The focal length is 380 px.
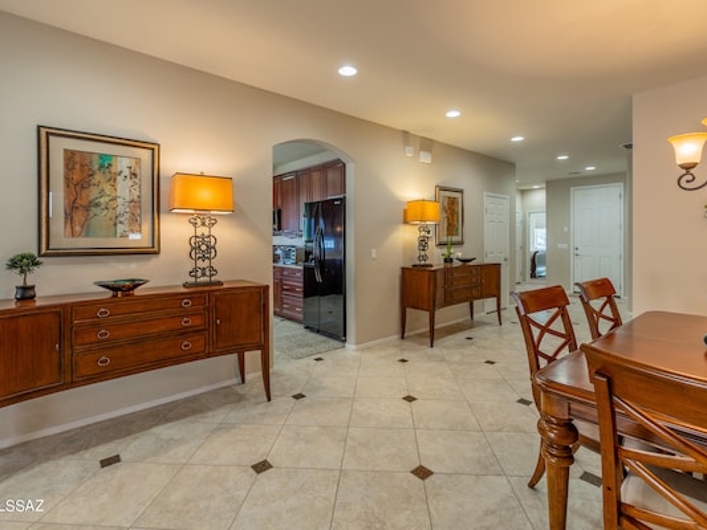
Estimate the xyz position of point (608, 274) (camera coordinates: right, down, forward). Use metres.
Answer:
(5.35, 0.21, 7.84)

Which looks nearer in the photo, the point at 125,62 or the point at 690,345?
the point at 690,345

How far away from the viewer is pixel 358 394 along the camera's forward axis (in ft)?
10.1

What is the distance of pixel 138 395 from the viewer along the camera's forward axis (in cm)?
283

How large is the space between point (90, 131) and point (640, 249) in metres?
4.71

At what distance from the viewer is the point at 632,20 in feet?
7.76

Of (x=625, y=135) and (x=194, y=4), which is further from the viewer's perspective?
(x=625, y=135)

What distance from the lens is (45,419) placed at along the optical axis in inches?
97.3

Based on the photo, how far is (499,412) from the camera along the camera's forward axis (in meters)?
2.72

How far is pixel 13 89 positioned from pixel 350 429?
9.85 ft

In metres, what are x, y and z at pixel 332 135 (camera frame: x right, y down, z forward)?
(-0.22, -1.36, 3.97)

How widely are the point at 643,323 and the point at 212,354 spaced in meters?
2.71

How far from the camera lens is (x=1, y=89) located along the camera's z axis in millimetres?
2314

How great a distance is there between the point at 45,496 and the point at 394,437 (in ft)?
6.09

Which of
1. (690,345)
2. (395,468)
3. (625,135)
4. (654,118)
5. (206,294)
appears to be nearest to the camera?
(690,345)

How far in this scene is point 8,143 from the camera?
234cm

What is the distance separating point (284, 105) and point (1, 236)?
2367 millimetres

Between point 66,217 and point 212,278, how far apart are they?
1.06m

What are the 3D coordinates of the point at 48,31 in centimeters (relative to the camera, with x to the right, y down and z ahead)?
(-196, -150, 246)

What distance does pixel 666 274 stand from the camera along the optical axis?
3.45m

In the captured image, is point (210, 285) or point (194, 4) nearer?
point (194, 4)

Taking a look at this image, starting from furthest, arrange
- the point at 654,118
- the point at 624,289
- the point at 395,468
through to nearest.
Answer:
the point at 624,289 > the point at 654,118 > the point at 395,468

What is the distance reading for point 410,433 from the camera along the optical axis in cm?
245
